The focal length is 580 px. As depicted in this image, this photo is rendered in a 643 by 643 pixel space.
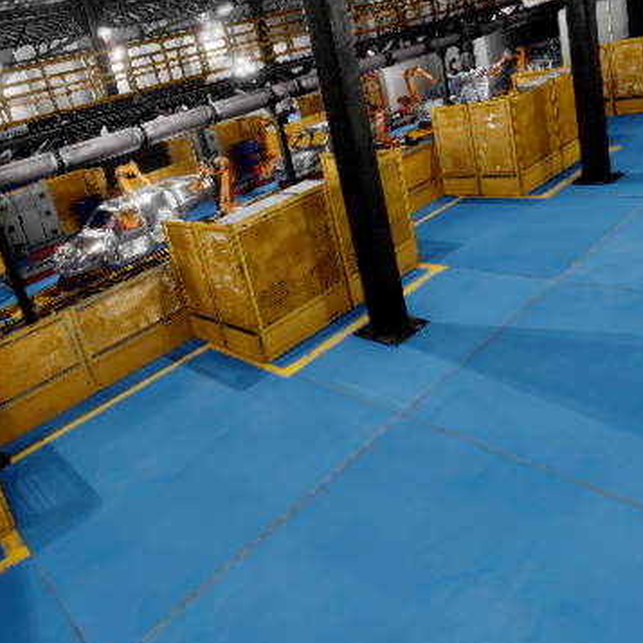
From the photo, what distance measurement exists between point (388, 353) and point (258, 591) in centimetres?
399

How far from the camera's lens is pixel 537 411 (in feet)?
23.0

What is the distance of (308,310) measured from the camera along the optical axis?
9501mm

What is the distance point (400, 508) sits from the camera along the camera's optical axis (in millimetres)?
6089

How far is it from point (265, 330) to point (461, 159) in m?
8.01

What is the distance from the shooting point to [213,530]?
620 centimetres

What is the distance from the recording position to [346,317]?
9927mm

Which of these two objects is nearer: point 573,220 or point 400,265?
point 400,265

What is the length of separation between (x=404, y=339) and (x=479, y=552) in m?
3.76

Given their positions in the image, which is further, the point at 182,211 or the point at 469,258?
the point at 182,211

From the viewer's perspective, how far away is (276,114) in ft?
48.7

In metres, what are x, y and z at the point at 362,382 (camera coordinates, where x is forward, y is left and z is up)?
(8.12, -0.49, -0.74)

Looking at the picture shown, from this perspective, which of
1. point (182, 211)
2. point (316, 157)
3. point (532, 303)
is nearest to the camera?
point (532, 303)

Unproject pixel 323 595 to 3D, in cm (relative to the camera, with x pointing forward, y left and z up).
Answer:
(538, 5, -223)

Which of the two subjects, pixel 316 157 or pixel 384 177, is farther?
pixel 316 157

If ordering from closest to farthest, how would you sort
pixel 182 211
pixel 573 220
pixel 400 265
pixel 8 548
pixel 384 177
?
pixel 8 548, pixel 384 177, pixel 400 265, pixel 573 220, pixel 182 211

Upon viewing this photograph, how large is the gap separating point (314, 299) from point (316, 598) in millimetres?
4956

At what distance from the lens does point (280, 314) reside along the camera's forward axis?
9.08 metres

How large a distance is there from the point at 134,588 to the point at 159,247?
33.9ft

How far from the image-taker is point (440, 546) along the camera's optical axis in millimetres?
5644

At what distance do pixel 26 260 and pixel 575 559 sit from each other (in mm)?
18331

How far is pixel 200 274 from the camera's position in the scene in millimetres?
9293

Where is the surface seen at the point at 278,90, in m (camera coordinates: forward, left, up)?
(14.34, 1.13, 6.07)
